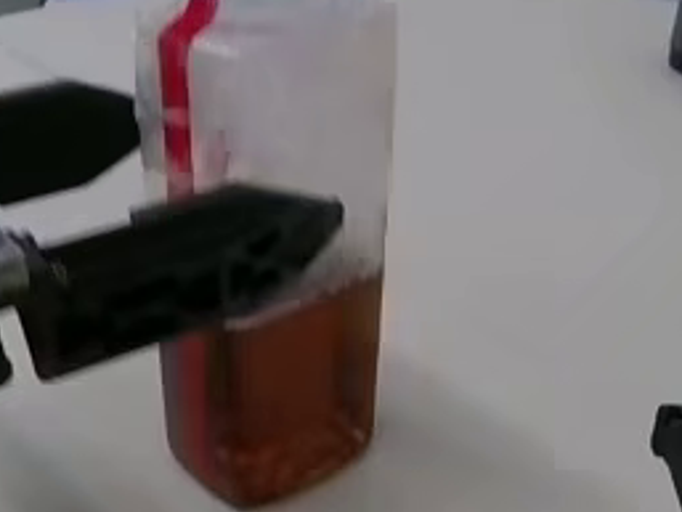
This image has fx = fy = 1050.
<question>The point at column 163, row 500 is how far from the camera (mm)?</question>
<answer>293 millimetres</answer>
<question>What distance separates the point at column 303, row 327 from the point at column 213, row 311 (mm)?</question>
<answer>54 millimetres</answer>
<question>Who's closer to the camera, the point at column 314, row 91 or the point at column 86, row 256?</question>
<answer>the point at column 86, row 256</answer>
